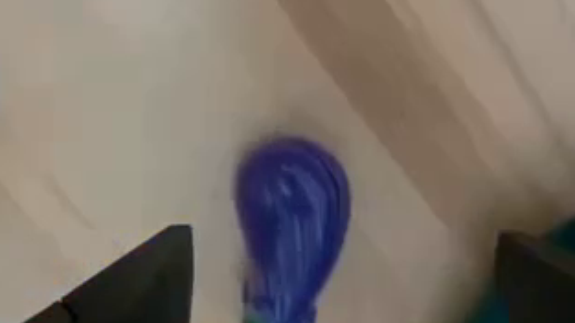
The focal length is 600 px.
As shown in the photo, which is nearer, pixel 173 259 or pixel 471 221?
pixel 173 259

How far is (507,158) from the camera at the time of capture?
0.201 m

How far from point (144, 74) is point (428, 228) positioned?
11.0 cm

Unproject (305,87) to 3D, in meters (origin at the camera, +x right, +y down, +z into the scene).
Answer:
(0.006, -0.024, 0.195)

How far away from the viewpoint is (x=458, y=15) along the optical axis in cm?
18.9

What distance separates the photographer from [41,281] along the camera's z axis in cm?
21.4

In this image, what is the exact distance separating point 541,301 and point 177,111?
134 millimetres

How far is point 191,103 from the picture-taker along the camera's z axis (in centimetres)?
19.7

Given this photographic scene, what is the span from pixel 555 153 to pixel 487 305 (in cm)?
5.8

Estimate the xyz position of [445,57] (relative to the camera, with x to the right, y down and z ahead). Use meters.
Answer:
(0.051, -0.033, 0.192)

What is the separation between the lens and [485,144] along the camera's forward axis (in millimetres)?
200

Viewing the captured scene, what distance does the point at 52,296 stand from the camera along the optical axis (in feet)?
0.709

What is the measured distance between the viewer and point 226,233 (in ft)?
0.686

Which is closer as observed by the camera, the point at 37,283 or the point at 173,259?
the point at 173,259

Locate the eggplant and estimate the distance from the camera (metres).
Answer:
(289, 232), 0.179 metres

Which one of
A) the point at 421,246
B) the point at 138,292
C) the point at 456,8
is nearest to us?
the point at 138,292

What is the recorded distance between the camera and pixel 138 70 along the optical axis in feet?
0.636

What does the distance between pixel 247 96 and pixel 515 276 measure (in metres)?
0.115
